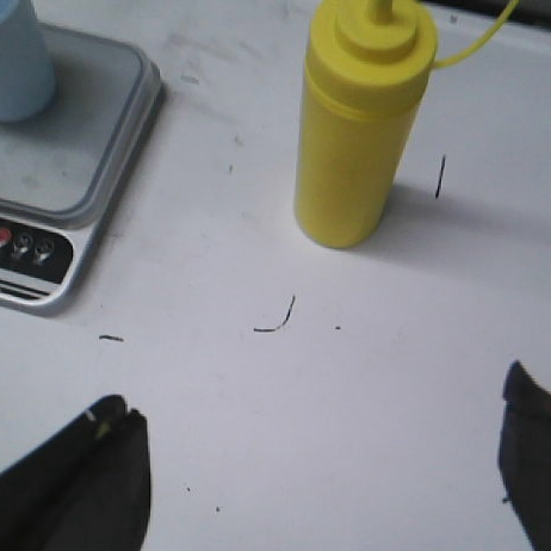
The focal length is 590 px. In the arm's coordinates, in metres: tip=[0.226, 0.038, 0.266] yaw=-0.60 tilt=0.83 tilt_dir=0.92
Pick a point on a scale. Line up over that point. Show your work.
Scale: pixel (24, 191)
Where the gripper would land: (303, 525)
Offset right in the image ≈ -0.174 m
Offset up in the image ≈ 0.195 m
Image right, in the arm's axes = (cos(yaw), sin(yaw)) = (cos(-0.60), sin(-0.60)) = (0.825, -0.565)
Image up, in the arm's axes = (-sin(yaw), cos(yaw)) = (0.565, 0.825)
Move = offset right × image right + offset up × image up = -0.174 × (0.825, -0.565) + 0.195 × (0.565, 0.825) = (-0.033, 0.259) m
Goal = tip + move = (0.226, 0.038) + (-0.033, 0.259) = (0.193, 0.297) m
Length of the move = √((-0.033)² + 0.259²) = 0.261 m
Lined up before the move (within 0.02 m)? 0.261 ≥ 0.02, so no
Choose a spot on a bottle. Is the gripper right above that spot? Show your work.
Bottle: pixel (372, 48)
Where the gripper would land: (303, 525)
Offset right in the image ≈ 0.031 m
Offset up in the image ≈ 0.181 m
Image right, in the arm's axes = (cos(yaw), sin(yaw)) = (cos(-0.60), sin(-0.60)) = (0.825, -0.565)
Image up, in the arm's axes = (-sin(yaw), cos(yaw)) = (0.565, 0.825)
Move = offset right × image right + offset up × image up = 0.031 × (0.825, -0.565) + 0.181 × (0.565, 0.825) = (0.128, 0.132) m
Goal = tip + move = (0.226, 0.038) + (0.128, 0.132) = (0.354, 0.170) m
Length of the move = √(0.128² + 0.132²) = 0.184 m
Lined up (within 0.02 m)? 0.184 ≥ 0.02, so no
